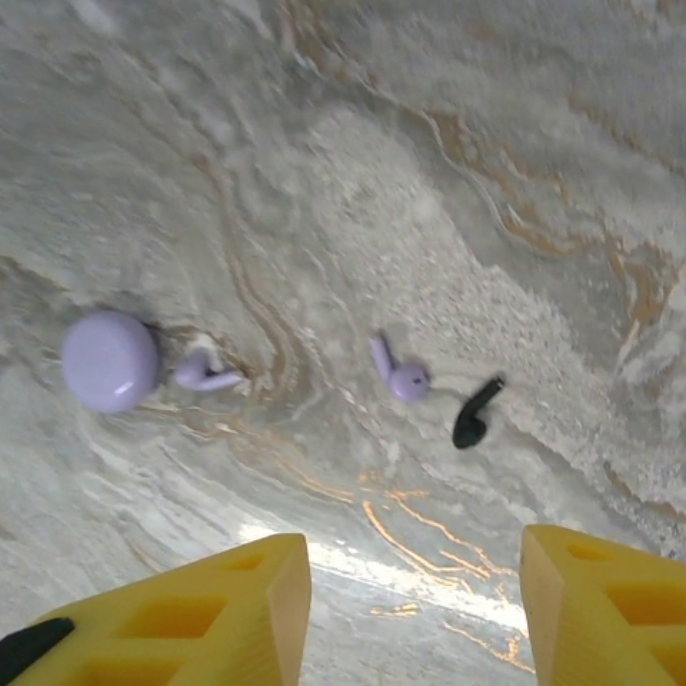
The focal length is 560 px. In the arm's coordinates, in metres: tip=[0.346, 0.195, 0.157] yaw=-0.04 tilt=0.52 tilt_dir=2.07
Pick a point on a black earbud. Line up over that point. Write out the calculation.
Black earbud: at (470, 429)
Where the gripper would land: (509, 427)
Error right in the image: about -0.014 m
Error up in the image: about 0.000 m
Image right, in the arm's axes = (cos(yaw), sin(yaw)) = (cos(-0.04), sin(-0.04)) = (0.999, -0.040)
Image up, in the arm's axes = (-sin(yaw), cos(yaw)) = (0.040, 0.999)
Move = error right * image right + error up * image up = -0.014 * (0.999, -0.040) + 0.000 * (0.040, 0.999) = (-0.014, 0.001) m
New position = tip + move = (0.346, 0.195) + (-0.014, 0.001) = (0.332, 0.196) m
Distance to move = sqrt((-0.014)^2 + 0.001^2) = 0.014 m
Lined up to begin with (within 0.02 m)? 0.014 < 0.02, so yes
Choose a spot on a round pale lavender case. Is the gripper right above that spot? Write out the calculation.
Round pale lavender case: at (109, 356)
Where the gripper would land: (509, 427)
Error right in the image: about -0.182 m
Error up in the image: about 0.032 m
Image right, in the arm's axes = (cos(yaw), sin(yaw)) = (cos(-0.04), sin(-0.04)) = (0.999, -0.040)
Image up, in the arm's axes = (-sin(yaw), cos(yaw)) = (0.040, 0.999)
Move = error right * image right + error up * image up = -0.182 * (0.999, -0.040) + 0.032 * (0.040, 0.999) = (-0.181, 0.039) m
New position = tip + move = (0.346, 0.195) + (-0.181, 0.039) = (0.165, 0.234) m
Distance to move = sqrt((-0.181)^2 + 0.039^2) = 0.185 m
Lined up (within 0.02 m)? 0.185 >= 0.02, so no
